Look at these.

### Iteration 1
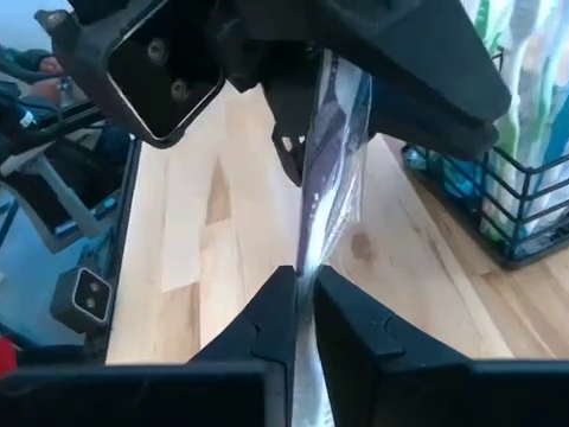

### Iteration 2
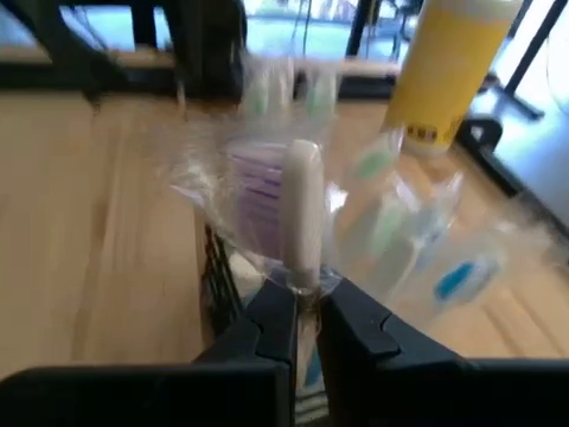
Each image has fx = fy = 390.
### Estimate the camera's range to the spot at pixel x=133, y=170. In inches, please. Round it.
18

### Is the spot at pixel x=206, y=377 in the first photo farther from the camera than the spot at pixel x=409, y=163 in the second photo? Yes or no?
no

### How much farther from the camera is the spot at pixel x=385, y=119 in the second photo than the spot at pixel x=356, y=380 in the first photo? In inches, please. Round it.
20

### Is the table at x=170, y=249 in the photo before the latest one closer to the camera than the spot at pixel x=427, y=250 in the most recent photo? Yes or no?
no

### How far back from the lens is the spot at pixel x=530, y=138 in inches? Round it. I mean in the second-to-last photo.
9

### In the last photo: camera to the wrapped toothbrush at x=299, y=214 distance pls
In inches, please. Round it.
4

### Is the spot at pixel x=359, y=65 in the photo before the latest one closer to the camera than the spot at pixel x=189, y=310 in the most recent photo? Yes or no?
yes

